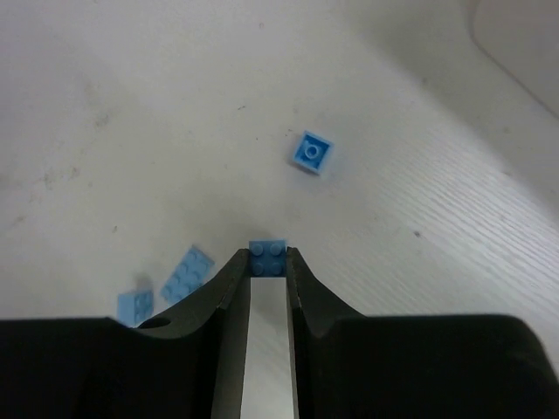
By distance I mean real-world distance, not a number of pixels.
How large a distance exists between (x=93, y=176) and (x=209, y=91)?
0.084 m

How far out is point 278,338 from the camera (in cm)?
17.5

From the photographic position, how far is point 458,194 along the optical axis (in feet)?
0.528

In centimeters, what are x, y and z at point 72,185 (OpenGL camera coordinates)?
(-12.3, 1.6, -20.2)

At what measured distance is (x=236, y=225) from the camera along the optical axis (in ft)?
0.595

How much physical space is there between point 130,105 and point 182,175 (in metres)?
0.053

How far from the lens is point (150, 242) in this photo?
19.1 cm

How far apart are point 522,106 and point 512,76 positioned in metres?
0.015

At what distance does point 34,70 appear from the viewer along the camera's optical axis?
21.0 cm

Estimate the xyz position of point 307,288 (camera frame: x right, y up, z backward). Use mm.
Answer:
(8, -22, -98)

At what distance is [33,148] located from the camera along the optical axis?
0.208 metres

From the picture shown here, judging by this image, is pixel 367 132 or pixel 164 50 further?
pixel 164 50

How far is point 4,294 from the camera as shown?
20.8 cm

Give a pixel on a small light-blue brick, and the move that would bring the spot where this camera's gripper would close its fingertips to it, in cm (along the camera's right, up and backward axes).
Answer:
(267, 250), offset (0.0, 0.3, 0.3)

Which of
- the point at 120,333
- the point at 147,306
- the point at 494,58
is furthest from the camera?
the point at 147,306

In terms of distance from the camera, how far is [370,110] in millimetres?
170

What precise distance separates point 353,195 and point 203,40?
11.9cm

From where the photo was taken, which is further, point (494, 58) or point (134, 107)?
point (134, 107)
